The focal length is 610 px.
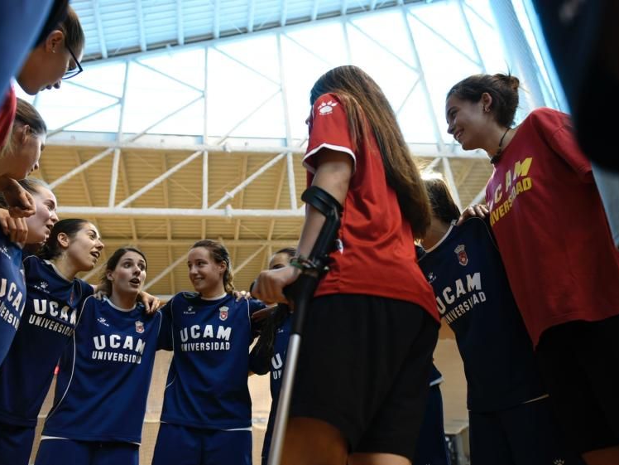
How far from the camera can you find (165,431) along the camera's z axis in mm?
3833

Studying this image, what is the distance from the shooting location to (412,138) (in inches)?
579

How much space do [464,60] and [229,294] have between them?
11083mm

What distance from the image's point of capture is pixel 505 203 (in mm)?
2487

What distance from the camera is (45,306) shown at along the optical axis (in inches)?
133

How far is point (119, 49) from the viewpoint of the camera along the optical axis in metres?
13.1

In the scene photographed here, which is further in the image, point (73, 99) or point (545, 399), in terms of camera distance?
point (73, 99)

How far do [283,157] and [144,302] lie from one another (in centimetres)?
1025

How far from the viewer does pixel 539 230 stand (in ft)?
7.19

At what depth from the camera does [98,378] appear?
12.2 ft

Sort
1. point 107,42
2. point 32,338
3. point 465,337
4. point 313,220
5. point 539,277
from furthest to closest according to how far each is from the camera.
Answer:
point 107,42 → point 32,338 → point 465,337 → point 539,277 → point 313,220

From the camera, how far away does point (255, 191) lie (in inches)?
621

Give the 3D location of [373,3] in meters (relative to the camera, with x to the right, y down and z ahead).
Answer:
(1.47, -5.26, 14.11)

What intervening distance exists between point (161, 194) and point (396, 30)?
275 inches

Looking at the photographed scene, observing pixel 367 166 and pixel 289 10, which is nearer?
pixel 367 166

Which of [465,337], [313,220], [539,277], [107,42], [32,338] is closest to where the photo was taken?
[313,220]

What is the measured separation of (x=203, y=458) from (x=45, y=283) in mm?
1432

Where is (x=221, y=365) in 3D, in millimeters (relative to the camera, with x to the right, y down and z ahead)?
(-584, 876, 4023)

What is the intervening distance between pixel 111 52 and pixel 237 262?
23.5ft

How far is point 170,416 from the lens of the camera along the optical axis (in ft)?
12.7

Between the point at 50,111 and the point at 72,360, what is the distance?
11089 mm

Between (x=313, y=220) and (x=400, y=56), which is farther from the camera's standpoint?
(x=400, y=56)

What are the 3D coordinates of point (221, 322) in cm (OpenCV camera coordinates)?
(-60, 62, 417)
